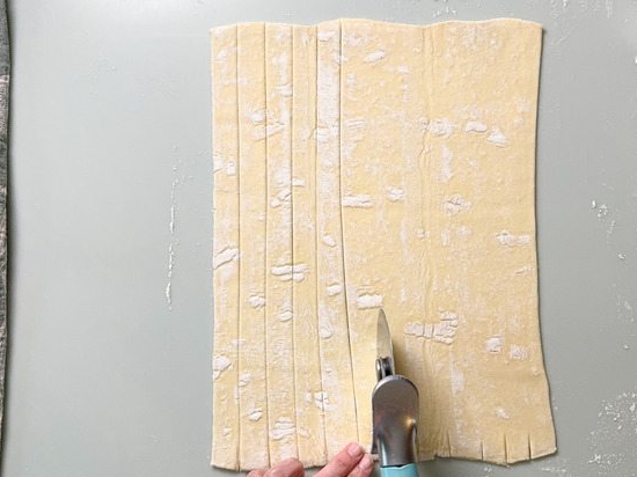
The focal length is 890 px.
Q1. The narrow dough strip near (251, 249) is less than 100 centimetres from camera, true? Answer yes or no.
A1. Yes

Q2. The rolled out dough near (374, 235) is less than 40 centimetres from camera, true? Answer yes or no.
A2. No

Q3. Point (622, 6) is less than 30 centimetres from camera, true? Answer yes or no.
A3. No

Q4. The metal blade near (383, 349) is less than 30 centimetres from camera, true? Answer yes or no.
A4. No

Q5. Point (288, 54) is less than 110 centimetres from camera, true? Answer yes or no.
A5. Yes

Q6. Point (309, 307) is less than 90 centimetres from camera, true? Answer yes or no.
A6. Yes

